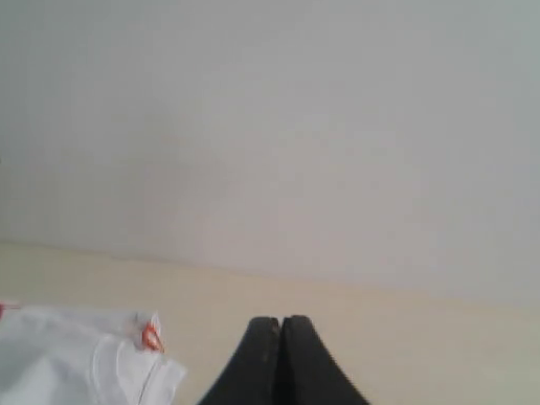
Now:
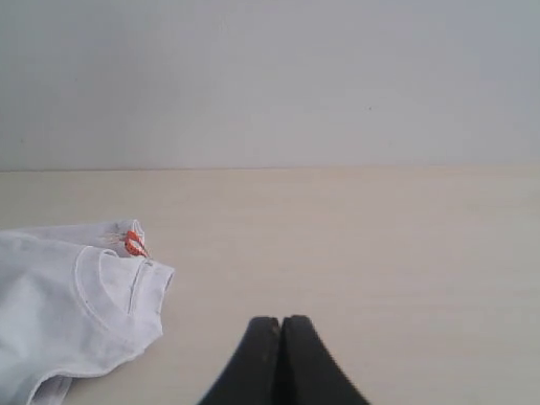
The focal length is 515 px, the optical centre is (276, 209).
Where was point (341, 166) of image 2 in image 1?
[356, 286]
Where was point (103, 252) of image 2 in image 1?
[122, 343]
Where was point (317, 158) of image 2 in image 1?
[334, 275]
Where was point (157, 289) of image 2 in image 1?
[168, 387]
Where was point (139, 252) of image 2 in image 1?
[155, 347]
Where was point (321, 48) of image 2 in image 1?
[350, 175]
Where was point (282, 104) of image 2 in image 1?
[306, 219]
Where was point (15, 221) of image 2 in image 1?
[37, 298]
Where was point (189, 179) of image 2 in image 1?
[209, 279]
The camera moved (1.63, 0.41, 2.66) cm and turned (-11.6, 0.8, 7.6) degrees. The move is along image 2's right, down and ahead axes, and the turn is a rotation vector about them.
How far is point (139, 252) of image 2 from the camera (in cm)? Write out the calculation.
Same point in image 1: (155, 347)
Lens distortion: small
Corrected for the turn = (155, 347) rotated by (11.6, -0.8, -7.6) degrees = (164, 255)
Shift in x = 164 - 139 = 25 px
Pixels from centre = 164 - 276 = -112 px
Depth = (focal length · move right - pixels from centre · move ahead) / shift = (515 · 1.63 - (-112) · 2.66) / 25 = (839.45 - (-297.92)) / 25 = 1137.37 / 25 = 45.5 cm
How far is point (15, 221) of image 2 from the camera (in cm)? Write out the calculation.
Same point in image 1: (37, 298)
Lens distortion: small
Corrected for the turn = (37, 298) rotated by (11.6, -0.8, -7.6) degrees = (40, 224)
Shift in x = 40 - 15 = 25 px
Pixels from centre = 40 - 276 = -236 px
Depth = (focal length · move right - pixels from centre · move ahead) / shift = (515 · 1.63 - (-236) · 2.66) / 25 = (839.45 - (-627.76)) / 25 = 1467.21 / 25 = 58.7 cm
